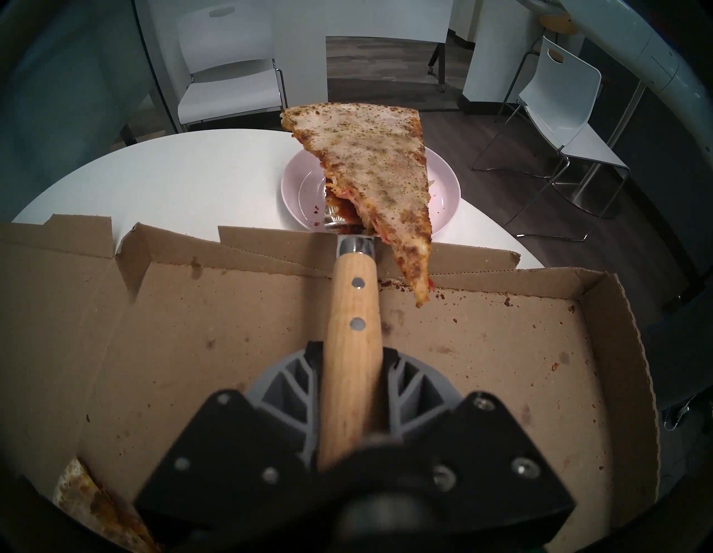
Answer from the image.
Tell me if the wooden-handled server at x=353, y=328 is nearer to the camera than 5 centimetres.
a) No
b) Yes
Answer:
a)
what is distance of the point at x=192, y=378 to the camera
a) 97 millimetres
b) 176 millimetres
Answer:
b)
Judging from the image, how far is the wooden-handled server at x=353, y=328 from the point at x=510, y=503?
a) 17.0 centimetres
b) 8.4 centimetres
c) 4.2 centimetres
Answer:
b)
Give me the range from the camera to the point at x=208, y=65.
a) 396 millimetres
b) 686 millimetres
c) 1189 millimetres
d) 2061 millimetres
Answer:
c)
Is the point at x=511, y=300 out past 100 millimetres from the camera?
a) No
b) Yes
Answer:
b)
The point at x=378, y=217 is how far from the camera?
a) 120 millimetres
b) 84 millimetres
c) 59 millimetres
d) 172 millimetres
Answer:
d)
